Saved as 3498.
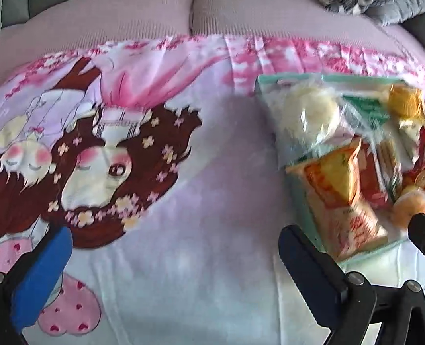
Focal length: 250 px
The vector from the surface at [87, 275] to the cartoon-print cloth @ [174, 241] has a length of 8.4 centimetres.
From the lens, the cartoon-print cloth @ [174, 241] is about 20.3 centimetres away.
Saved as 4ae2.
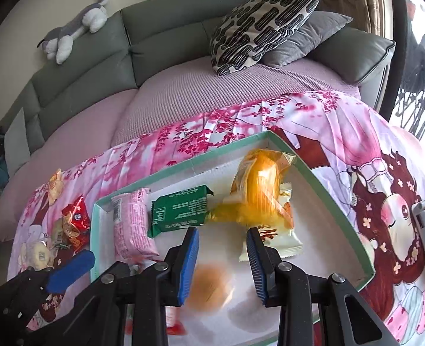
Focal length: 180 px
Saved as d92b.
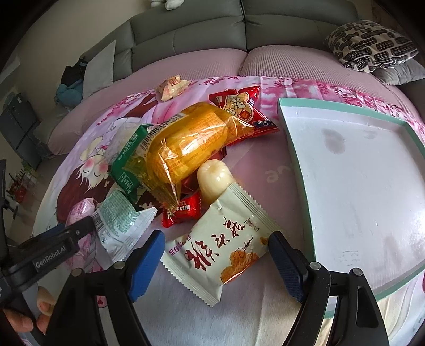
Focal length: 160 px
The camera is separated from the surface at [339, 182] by 13.0 centimetres.
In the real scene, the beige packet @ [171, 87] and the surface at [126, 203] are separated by 25.5 centimetres, point to point.
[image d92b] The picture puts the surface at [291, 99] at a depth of 17.2 centimetres.
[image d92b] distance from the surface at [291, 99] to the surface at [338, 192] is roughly 13.0 centimetres
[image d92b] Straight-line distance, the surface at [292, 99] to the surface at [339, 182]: 12.0 centimetres.
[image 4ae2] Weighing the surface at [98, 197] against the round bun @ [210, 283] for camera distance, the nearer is the round bun @ [210, 283].
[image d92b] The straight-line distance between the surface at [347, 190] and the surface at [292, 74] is 34.0 centimetres.
